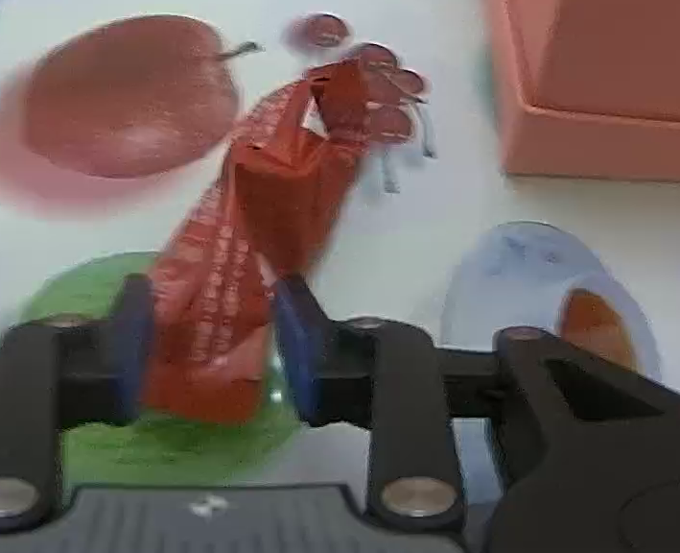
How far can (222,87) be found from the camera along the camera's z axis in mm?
253

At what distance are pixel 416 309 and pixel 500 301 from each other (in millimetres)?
26

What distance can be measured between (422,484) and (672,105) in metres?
0.178

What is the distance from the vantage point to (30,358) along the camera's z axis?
0.085 m

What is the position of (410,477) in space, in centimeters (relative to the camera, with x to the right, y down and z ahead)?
(0.7, 2.0, 6.8)

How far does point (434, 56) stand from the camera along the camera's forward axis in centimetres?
26.4

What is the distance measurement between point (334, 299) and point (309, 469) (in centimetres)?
5.3

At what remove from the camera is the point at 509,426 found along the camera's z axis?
0.293ft

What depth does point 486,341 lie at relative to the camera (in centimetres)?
20.8

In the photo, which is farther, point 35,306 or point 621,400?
point 35,306

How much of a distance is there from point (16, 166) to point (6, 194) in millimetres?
13

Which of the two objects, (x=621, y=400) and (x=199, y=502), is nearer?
(x=199, y=502)

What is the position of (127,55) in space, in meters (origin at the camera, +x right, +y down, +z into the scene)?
(-0.083, -0.086, 0.260)

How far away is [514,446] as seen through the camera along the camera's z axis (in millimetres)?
85

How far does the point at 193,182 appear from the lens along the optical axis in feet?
0.761

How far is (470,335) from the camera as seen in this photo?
20.9 cm

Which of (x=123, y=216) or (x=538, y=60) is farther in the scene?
(x=123, y=216)
